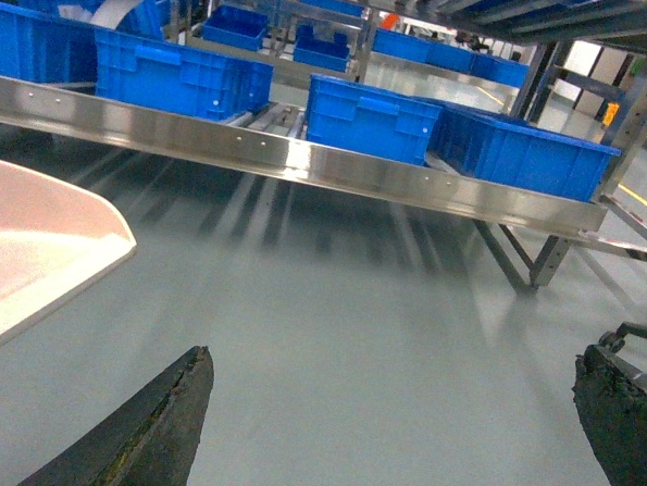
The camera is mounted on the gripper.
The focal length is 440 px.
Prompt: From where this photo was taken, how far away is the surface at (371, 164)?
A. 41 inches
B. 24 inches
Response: A

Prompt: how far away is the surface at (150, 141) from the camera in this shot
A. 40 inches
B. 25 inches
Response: A

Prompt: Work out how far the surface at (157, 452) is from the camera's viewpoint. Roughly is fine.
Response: 3 inches

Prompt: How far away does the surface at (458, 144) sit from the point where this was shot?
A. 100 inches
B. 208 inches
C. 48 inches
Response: C

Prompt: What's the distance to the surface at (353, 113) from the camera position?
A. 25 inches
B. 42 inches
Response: B

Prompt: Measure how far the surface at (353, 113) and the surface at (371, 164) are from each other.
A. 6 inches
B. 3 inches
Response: A

